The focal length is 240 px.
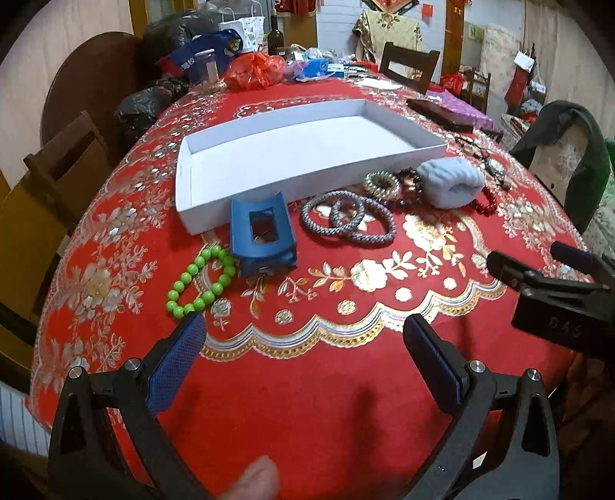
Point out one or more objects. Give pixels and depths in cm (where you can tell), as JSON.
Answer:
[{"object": "green bead bracelet", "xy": [200, 281]}, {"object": "empty white tray", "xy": [185, 200]}, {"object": "gold coil hair tie", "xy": [382, 184]}, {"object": "pale blue scrunchie", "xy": [449, 184], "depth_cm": 19.0}, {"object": "dark bead bracelet", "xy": [409, 189]}]

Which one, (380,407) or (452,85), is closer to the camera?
(380,407)

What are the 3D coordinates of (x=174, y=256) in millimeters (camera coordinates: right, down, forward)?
(-123, 4, 201)

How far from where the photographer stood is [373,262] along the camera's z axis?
18.5 cm

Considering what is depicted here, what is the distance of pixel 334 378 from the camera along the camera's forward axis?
0.132 meters

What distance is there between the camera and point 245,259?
0.593 ft

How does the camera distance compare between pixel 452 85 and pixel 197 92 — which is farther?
pixel 452 85

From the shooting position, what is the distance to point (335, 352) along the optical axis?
0.471 feet

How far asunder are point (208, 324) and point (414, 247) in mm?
180

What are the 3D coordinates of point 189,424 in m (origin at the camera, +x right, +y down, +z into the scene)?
(-0.076, 0.114, 0.112)

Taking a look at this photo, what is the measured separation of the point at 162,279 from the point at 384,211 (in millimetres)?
213

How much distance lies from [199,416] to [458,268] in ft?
0.759

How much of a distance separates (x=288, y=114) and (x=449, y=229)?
0.309 meters

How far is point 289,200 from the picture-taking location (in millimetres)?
232

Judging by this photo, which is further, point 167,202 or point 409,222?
point 167,202

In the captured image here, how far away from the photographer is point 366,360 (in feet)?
0.454

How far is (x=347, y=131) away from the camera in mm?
341

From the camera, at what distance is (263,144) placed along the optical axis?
1.056 feet
